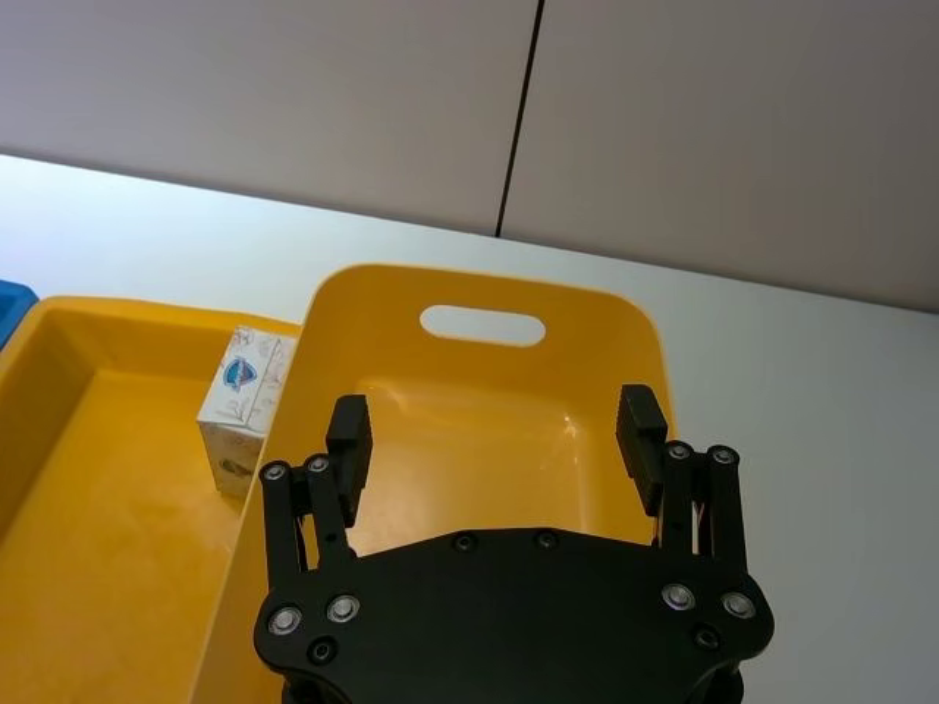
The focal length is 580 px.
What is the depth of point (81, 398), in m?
0.38
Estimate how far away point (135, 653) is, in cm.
30.8
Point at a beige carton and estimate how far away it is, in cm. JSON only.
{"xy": [247, 404], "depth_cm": 28.7}
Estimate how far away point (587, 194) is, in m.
0.48
